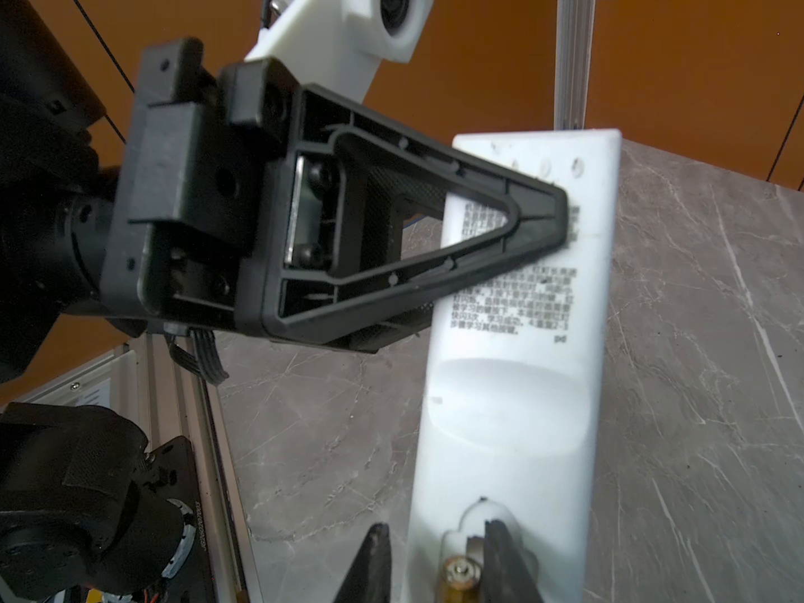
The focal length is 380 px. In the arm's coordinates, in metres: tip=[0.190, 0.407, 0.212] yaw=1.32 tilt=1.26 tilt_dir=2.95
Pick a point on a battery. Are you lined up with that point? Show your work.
Battery: pixel (459, 578)
Spot straight below the gripper: (445, 550)
Gap right in the picture ≈ 0.004 m
Gap up in the picture ≈ -0.006 m
Picture right, in the arm's axes = (cos(yaw), sin(yaw)) = (cos(1.32), sin(1.32)) = (0.248, 0.969)
Picture up, in the arm's axes = (-sin(yaw), cos(yaw)) = (-0.969, 0.248)
Move = gap right · picture right + gap up · picture up = 0.004 · (0.248, 0.969) + (-0.006) · (-0.969, 0.248) = (0.007, 0.002) m
New position = tip + move = (0.190, 0.407) + (0.007, 0.002) = (0.197, 0.409) m
Length of the move = √(0.007² + 0.002²) = 0.007 m
Lined up (within 0.02 m)? 0.007 < 0.02, so yes
